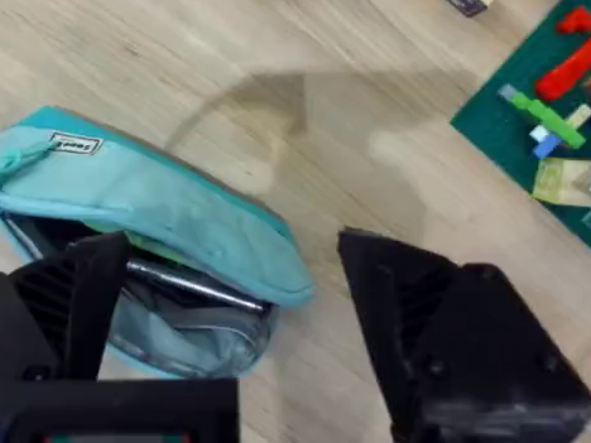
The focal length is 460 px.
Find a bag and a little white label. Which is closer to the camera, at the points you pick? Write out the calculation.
Bag: pixel (68, 183), depth ~ 26.7 cm
Little white label: pixel (71, 144), depth ~ 30.0 cm
Comparison: 26.7 < 30.0
Answer: bag
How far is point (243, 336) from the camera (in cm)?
30.9
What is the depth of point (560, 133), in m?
0.29
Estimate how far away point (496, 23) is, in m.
0.31
